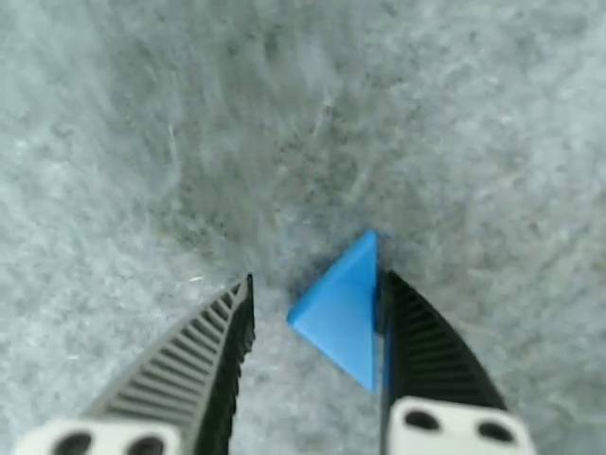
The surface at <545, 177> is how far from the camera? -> 115 mm
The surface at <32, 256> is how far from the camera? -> 128 mm
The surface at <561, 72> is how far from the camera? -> 107 mm
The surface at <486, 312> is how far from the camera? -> 129 mm
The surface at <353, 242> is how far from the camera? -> 123 mm
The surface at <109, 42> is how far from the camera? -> 106 mm
